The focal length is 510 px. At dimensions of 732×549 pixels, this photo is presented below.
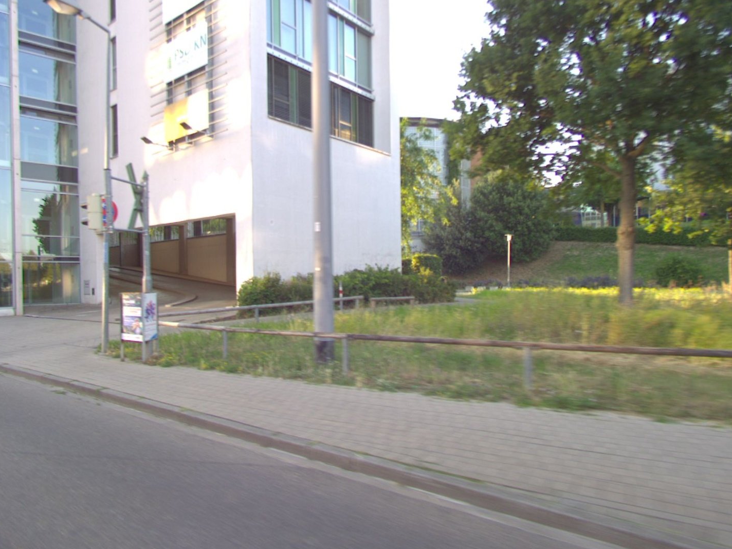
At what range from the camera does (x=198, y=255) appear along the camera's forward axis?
35088mm

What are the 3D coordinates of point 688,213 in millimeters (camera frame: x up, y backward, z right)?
(2083, -19183, 11352)

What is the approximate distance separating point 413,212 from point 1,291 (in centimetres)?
2184

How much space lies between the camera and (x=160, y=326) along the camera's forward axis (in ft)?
32.3

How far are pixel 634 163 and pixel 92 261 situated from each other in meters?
23.9

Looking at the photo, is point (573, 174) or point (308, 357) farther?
point (573, 174)

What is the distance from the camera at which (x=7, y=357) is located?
35.0ft

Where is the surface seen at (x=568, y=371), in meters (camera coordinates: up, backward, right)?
(-1.28, -7.12, 2.70)

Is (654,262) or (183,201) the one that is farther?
(654,262)

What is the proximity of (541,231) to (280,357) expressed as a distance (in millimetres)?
46138

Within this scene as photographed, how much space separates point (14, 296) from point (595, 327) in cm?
2337

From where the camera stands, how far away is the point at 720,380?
22.1 feet

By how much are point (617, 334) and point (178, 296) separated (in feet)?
76.4

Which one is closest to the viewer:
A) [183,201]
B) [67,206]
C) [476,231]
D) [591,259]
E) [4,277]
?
[183,201]

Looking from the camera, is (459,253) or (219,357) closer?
(219,357)

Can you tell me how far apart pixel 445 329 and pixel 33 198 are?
92.0 feet

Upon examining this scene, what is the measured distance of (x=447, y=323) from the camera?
34.5ft

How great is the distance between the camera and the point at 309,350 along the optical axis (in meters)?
9.04

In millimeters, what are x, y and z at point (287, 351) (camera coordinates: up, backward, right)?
(-1398, -9485, -1484)

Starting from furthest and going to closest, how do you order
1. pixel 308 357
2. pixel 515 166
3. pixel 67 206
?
pixel 67 206 > pixel 515 166 > pixel 308 357

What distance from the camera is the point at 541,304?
1108cm

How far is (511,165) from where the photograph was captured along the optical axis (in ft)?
47.0

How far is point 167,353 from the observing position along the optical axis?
9485mm
